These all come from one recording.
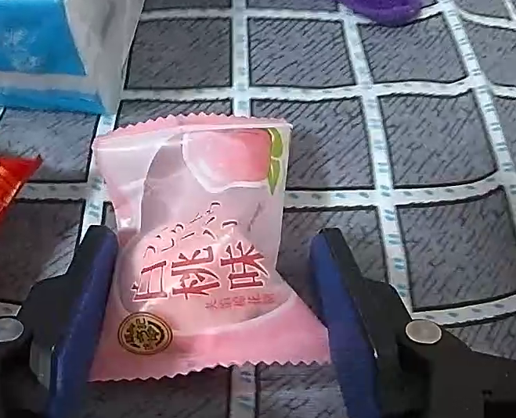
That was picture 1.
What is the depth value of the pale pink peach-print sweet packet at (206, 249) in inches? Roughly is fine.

4

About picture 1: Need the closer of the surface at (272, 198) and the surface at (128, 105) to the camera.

surface at (272, 198)

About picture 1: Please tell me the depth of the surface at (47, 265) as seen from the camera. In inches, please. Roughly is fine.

5

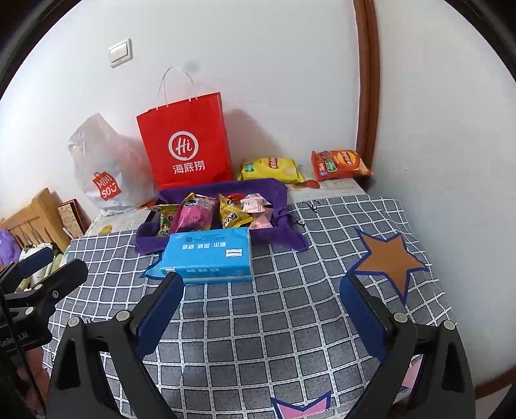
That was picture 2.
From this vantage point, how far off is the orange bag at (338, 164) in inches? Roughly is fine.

23

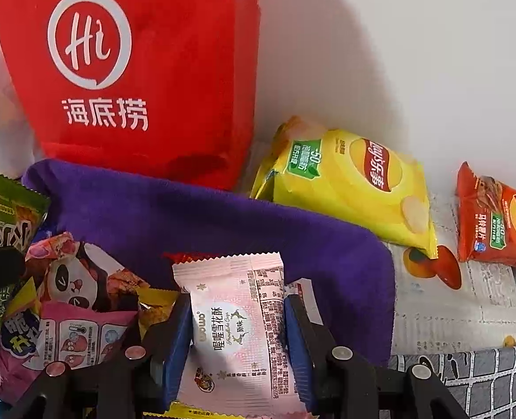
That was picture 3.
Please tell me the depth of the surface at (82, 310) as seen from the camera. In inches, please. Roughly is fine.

4

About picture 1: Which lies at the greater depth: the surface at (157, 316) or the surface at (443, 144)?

surface at (443, 144)

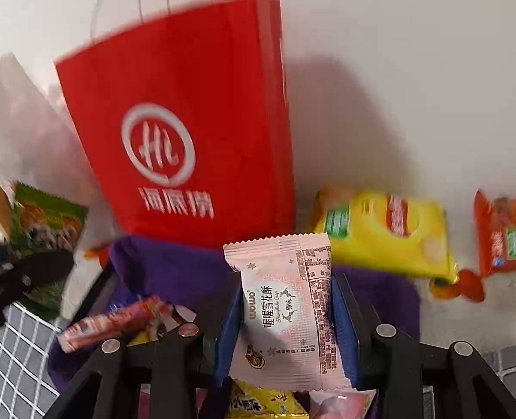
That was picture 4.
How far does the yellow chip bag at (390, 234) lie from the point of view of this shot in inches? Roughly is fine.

10

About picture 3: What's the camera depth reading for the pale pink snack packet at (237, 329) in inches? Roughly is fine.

4

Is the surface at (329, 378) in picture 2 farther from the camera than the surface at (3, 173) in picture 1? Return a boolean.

true

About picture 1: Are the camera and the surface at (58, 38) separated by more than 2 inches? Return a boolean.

true

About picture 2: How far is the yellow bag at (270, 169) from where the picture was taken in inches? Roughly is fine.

22

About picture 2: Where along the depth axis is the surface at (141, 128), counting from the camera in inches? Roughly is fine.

16

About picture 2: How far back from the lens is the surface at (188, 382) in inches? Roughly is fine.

8

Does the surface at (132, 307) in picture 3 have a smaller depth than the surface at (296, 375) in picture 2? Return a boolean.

true

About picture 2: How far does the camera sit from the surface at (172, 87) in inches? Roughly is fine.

18

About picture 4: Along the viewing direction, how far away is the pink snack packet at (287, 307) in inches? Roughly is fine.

4

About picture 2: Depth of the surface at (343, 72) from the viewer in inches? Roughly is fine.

19

